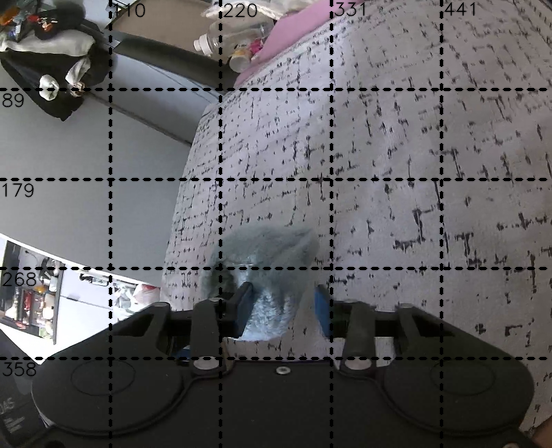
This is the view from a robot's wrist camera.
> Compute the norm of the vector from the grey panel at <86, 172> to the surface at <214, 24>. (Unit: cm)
105.3 centimetres.
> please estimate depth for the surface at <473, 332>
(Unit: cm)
11.9 centimetres.
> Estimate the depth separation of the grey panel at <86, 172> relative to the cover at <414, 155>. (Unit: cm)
87.6 centimetres.
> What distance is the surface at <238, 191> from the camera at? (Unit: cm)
37.1 centimetres.
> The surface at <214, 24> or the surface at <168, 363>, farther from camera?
The surface at <214, 24>.
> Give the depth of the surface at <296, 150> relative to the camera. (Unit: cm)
29.9 centimetres.
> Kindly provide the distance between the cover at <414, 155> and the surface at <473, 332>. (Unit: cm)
13.7 centimetres.
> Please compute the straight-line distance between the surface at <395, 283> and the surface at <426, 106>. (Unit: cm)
15.1 centimetres.
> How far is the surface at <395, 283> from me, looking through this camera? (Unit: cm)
16.8 centimetres.
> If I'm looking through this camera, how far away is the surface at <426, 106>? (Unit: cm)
18.0 centimetres.
